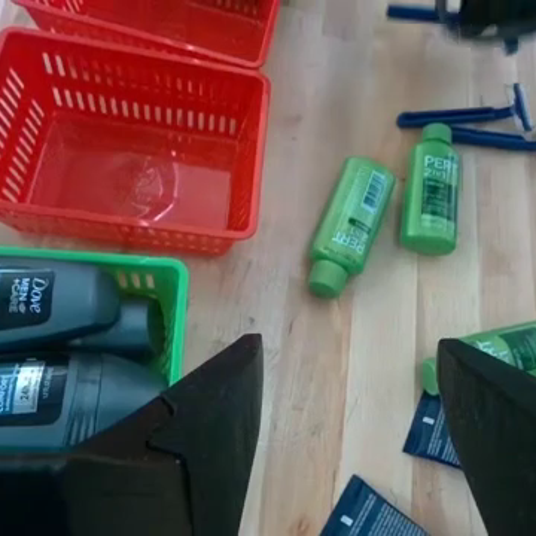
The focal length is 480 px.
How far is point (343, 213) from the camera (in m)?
0.31
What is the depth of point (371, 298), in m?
0.32
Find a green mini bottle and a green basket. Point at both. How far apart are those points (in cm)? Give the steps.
Green mini bottle: at (349, 228), depth ≈ 30.2 cm
Green basket: at (149, 276), depth ≈ 24.1 cm
Offset across the image ≈ 10.9 cm
Depth offset = 30.2 - 24.1 = 6.1 cm
Distance = √(offset across the image² + depth offset²) = √(10.9² + 6.1²) = 12.5 cm
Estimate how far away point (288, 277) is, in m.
0.31
